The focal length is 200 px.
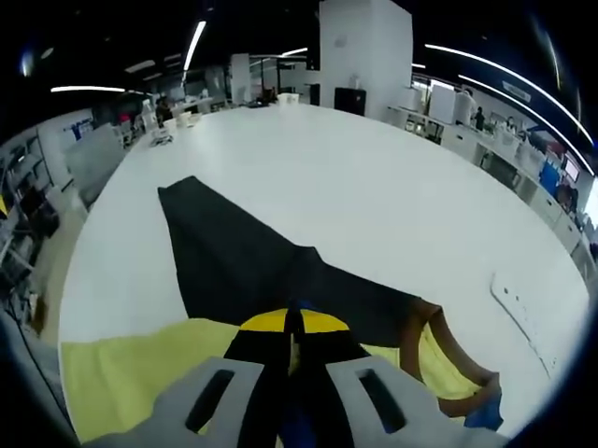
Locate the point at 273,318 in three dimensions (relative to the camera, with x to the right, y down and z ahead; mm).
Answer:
(-11, 48, 93)

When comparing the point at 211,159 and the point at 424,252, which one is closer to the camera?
the point at 424,252

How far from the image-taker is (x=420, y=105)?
1.593 m

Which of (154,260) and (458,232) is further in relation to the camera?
(458,232)

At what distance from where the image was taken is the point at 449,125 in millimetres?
1313

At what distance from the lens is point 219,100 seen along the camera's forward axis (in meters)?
4.543

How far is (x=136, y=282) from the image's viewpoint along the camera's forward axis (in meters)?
0.178

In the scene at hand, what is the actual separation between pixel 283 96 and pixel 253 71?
16.042 ft

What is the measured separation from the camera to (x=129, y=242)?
0.750 feet

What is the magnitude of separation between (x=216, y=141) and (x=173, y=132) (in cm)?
40.0

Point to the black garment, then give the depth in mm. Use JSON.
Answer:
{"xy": [234, 261], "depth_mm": 205}

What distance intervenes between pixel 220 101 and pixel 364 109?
174.63 inches

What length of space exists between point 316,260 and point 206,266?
0.397ft

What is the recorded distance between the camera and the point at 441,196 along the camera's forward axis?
309mm

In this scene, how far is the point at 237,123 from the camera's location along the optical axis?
29.90 inches

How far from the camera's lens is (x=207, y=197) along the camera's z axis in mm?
305

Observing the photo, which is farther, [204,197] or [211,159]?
[211,159]

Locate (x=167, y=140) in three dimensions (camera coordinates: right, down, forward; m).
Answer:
(-0.537, -0.356, 0.650)
